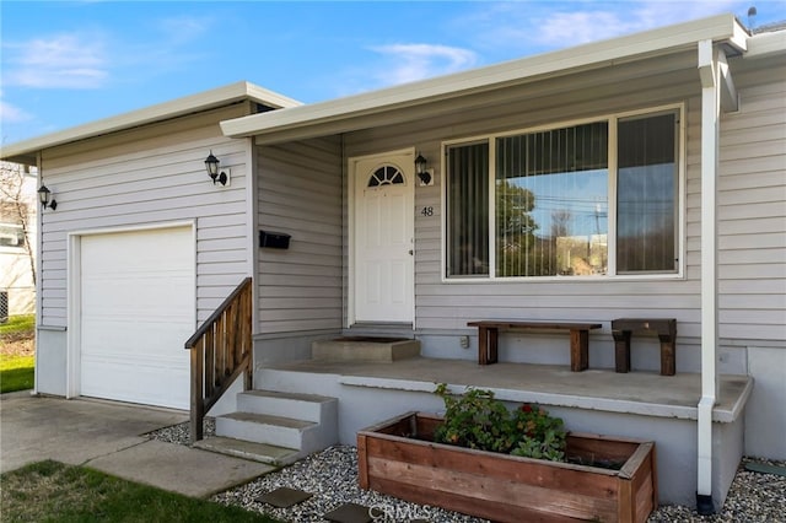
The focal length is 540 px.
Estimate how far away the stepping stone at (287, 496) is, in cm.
317.8
